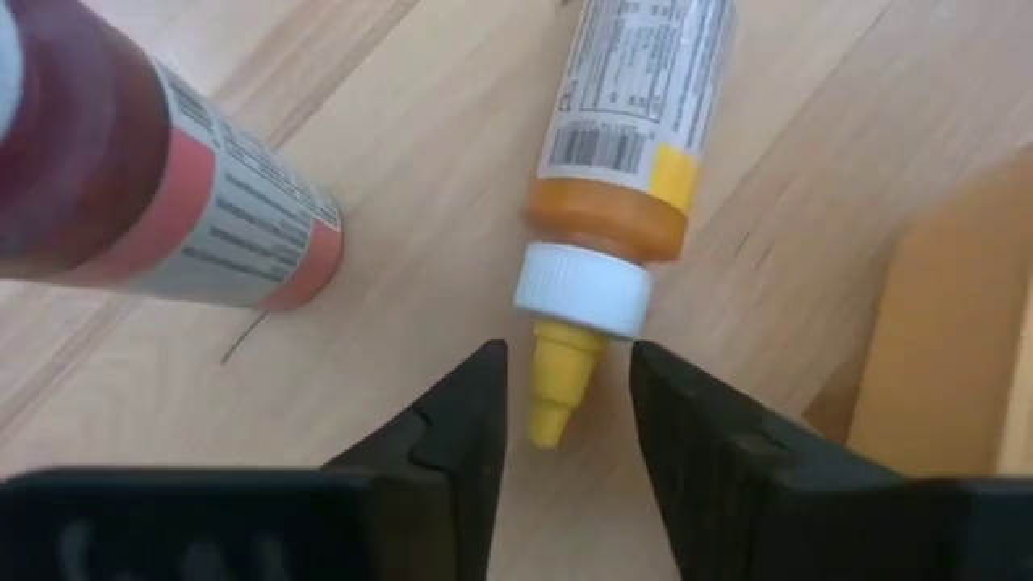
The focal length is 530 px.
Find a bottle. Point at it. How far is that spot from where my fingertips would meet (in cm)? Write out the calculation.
Where the fingertips would meet: at (565, 378), depth ≈ 10.9 cm
Bottle: at (618, 168), depth ≈ 10.0 cm
Ahead = object depth - fingertip depth = 10.0 - 10.9 = -0.9 cm
Right of the fingertips ≈ 0.9 cm
Down from the fingertips ≈ -4.1 cm
Straight-line distance = √(ahead² + right² + down²) = √((-0.9)² + 0.9² + (-4.1)²) = 4.3 cm
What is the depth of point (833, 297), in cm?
12.9
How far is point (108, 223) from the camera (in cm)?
6.3
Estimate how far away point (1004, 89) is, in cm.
13.6
